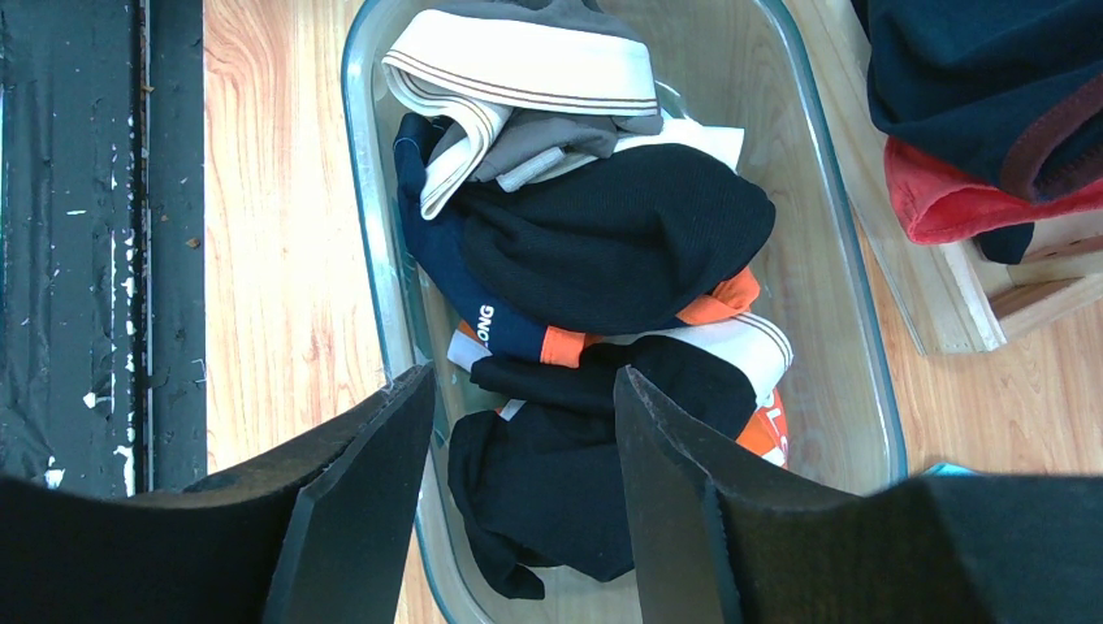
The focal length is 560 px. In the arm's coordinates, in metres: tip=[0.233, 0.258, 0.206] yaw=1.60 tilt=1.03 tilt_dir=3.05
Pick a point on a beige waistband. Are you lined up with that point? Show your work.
Beige waistband: at (520, 59)
Where the gripper would land if lowered vertically: (483, 385)
Error right in the image ≈ 0.009 m
Error up in the image ≈ 0.144 m
Image right, in the arm's axes = (cos(yaw), sin(yaw)) = (cos(1.60), sin(1.60)) = (-0.029, 1.000)
Image up, in the arm's axes = (-sin(yaw), cos(yaw)) = (-1.000, -0.029)
Move = error right · image right + error up · image up = 0.009 · (-0.029, 1.000) + 0.144 · (-1.000, -0.029) = (-0.144, 0.005) m
Target = tip + move = (0.233, 0.258) + (-0.144, 0.005) = (0.089, 0.263) m
Length of the move = √((-0.144)² + 0.005²) = 0.144 m
Lined up (within 0.02 m)? 0.144 ≥ 0.02, so no
